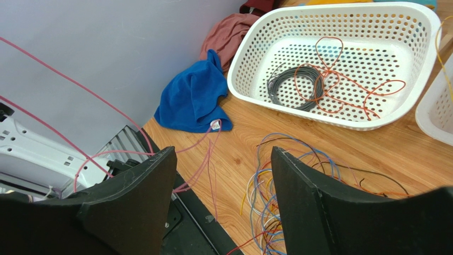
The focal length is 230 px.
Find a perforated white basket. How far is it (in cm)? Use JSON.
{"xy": [384, 30], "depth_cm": 43.4}
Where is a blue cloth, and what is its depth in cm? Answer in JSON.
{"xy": [188, 111], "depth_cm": 64.4}
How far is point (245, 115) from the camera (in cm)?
56.1
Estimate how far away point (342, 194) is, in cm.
7.1
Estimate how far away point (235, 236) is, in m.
0.417
